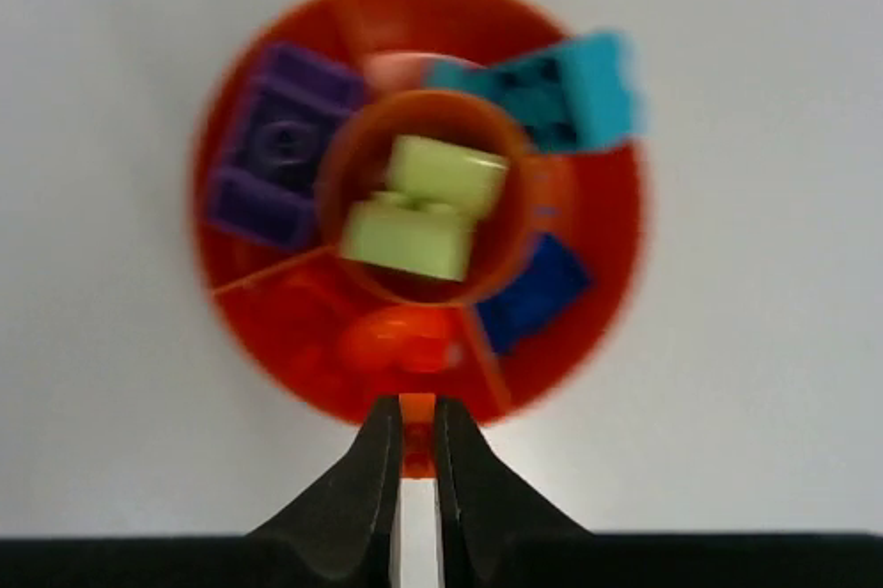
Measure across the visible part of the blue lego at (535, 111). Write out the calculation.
Physical size ≈ 3.0 cm
Edge pixels: (524, 57), (543, 150)
Apparent size = √((543 − 524)² + (150 − 57)²) = 95 px
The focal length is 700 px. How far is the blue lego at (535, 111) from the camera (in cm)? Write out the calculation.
Distance = focal length × physical size / apparent size = 700 × 3.0 / 95 = 22.1 cm
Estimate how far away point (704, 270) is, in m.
0.33
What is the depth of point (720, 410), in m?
0.34
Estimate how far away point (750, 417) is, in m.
0.34
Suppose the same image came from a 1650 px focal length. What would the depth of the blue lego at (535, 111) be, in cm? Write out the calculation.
Distance = focal length × physical size / apparent size = 1650 × 3.0 / 95 = 52.1 cm
